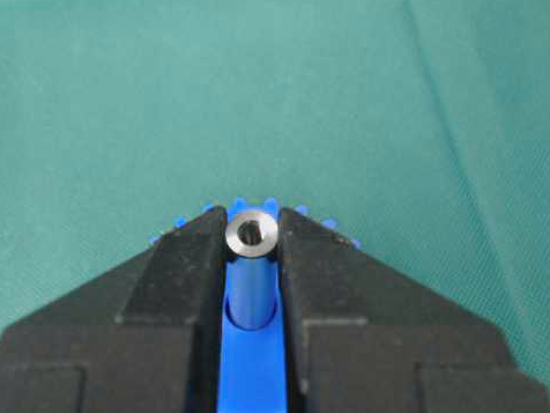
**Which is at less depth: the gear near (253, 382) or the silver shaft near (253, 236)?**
The silver shaft is closest.

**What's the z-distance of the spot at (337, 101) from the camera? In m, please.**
It's about 0.281 metres away.

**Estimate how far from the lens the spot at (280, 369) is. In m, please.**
Around 0.188 metres.

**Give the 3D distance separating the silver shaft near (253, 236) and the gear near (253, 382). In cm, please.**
About 5.5 centimetres apart.

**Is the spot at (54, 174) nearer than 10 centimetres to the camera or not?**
No.

